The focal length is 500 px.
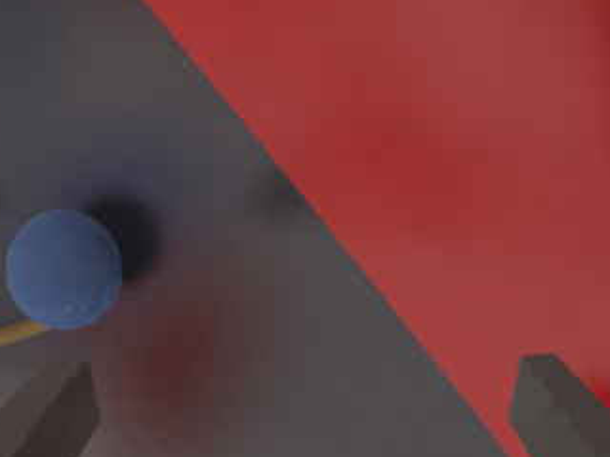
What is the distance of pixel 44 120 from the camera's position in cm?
19.9

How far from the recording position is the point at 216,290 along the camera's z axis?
8.13 inches

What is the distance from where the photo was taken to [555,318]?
0.19m

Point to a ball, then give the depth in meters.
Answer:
(63,269), 0.165 meters

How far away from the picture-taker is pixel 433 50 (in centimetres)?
17.3

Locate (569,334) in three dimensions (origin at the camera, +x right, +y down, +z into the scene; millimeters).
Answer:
(115, 46, 192)

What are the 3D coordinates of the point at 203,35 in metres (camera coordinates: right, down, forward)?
(-0.040, -0.076, 0.182)

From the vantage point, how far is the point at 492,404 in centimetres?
20.4

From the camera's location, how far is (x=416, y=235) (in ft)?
0.62

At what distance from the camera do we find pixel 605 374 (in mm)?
194

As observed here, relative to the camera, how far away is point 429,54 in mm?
173
